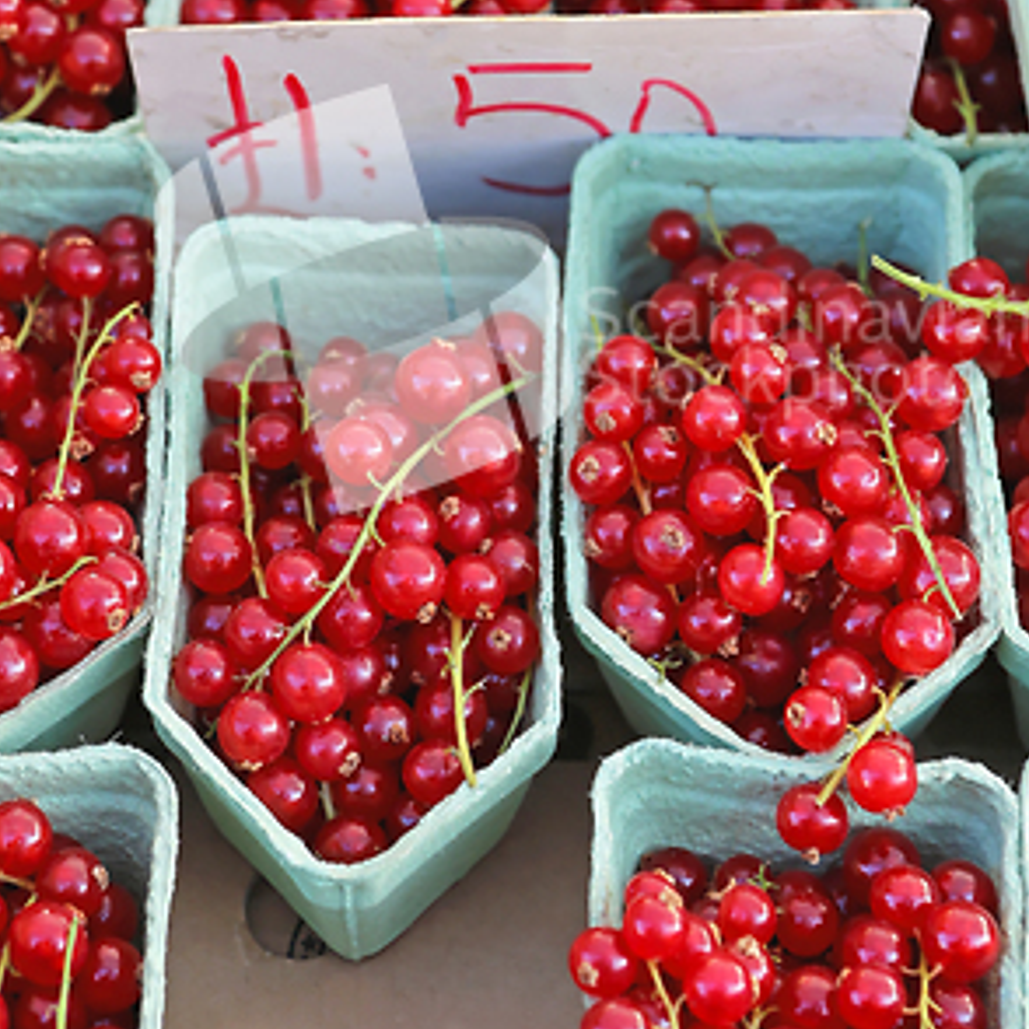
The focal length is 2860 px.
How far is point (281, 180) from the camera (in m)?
0.502
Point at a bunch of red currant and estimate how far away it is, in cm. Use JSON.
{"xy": [778, 505], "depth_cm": 46.0}
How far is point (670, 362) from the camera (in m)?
0.497
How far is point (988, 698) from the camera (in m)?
0.507
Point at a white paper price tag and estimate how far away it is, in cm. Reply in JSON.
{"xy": [495, 103], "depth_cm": 49.5}
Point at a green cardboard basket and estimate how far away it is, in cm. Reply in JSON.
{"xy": [383, 316], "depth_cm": 50.9}
